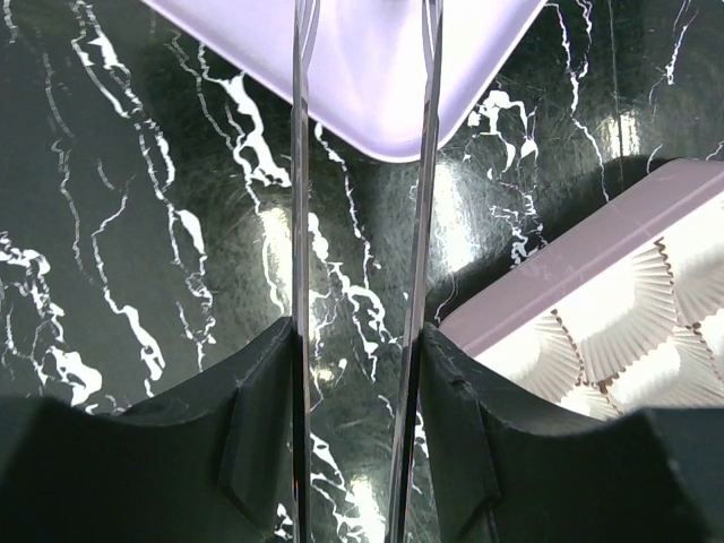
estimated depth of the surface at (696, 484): 32 mm
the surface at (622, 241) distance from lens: 207 mm
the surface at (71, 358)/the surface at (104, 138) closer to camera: The surface at (104, 138)
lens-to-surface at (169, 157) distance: 244 mm
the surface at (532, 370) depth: 249 mm
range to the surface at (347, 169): 245 mm
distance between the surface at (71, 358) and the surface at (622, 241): 328 mm
